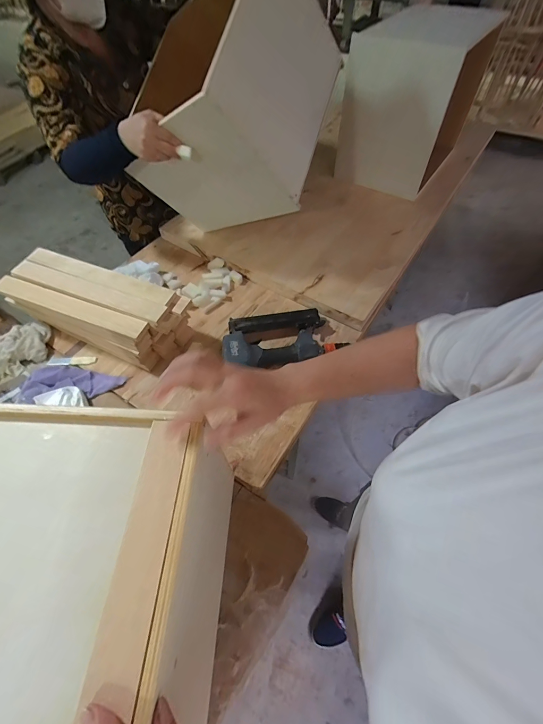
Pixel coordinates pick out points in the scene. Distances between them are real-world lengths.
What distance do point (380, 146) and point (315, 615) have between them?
1563 mm

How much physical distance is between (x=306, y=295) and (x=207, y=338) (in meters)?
0.25

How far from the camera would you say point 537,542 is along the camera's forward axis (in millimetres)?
183

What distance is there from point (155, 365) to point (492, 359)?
61.4cm

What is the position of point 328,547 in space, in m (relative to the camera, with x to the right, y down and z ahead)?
(0.211, 0.685, 1.180)

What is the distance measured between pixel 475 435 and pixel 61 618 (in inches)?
14.33

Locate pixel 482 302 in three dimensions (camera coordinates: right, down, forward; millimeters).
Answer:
(1169, -329, 1770)

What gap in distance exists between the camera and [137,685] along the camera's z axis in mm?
227

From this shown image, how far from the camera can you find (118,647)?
0.800 ft

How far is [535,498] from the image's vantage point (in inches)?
7.52

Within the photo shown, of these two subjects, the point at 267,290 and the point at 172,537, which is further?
the point at 267,290

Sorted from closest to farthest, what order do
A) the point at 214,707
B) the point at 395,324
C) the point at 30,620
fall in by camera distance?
the point at 30,620 < the point at 214,707 < the point at 395,324

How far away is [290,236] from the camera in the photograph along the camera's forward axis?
2.892ft

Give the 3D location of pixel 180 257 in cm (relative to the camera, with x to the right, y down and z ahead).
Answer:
(-26.2, -30.0, 91.8)

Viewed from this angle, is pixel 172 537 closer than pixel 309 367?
Yes

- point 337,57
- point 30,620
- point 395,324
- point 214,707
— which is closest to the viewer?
point 30,620

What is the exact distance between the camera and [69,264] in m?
0.67

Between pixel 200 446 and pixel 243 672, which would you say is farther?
pixel 243 672

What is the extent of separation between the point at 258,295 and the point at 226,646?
67.7 centimetres

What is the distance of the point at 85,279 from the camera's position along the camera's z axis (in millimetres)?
645

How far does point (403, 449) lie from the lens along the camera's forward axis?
0.973 feet

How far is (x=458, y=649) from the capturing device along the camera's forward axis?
7.69 inches

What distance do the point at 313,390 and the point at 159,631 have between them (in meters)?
0.25
